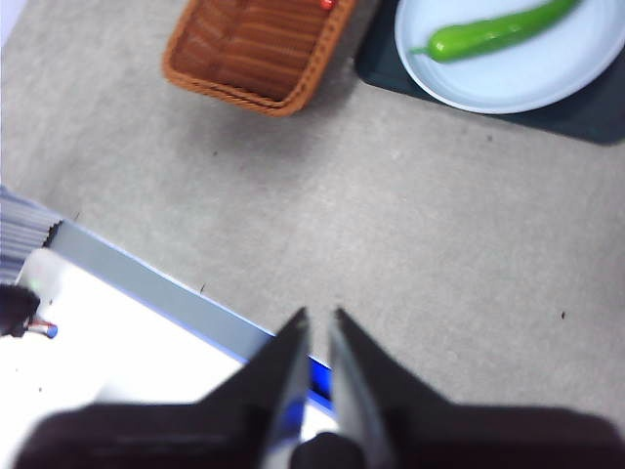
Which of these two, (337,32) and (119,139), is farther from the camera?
(119,139)

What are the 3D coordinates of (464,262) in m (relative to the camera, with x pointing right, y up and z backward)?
(0.128, -0.026, -0.391)

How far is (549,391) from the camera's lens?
34.7cm

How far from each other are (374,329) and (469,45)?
27.3 cm

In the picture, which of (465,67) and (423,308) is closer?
(423,308)

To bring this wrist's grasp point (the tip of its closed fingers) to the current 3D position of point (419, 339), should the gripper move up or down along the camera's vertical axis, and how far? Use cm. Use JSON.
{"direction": "down", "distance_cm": 6.4}

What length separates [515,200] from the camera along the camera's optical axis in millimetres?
388

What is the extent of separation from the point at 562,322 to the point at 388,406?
1.097ft

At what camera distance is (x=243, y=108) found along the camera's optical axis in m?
0.515

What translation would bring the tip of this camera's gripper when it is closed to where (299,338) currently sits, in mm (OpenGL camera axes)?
(-6, 4, 17)

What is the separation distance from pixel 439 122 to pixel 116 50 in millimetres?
464

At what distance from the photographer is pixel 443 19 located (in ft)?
1.439

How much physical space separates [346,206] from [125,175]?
298 mm

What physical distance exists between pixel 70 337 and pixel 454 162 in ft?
1.603

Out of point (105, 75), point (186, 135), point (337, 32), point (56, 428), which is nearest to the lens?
point (56, 428)

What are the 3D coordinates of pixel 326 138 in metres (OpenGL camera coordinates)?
(0.007, 0.101, -0.468)

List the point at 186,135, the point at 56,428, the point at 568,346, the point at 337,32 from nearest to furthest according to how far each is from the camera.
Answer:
the point at 56,428
the point at 568,346
the point at 337,32
the point at 186,135

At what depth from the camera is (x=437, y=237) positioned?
0.404m

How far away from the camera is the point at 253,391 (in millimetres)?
83

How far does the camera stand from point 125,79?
0.596 metres

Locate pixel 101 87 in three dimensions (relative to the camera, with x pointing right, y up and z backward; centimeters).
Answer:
(-30.2, 20.1, -61.0)

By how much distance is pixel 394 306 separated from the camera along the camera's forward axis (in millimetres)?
404

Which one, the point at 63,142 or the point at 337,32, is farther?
the point at 63,142

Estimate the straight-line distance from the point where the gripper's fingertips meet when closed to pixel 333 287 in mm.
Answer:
306

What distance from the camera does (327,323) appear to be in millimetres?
422

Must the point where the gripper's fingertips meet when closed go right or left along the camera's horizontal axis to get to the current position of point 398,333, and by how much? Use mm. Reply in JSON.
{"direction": "right", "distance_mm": 70}

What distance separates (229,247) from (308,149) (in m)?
0.137
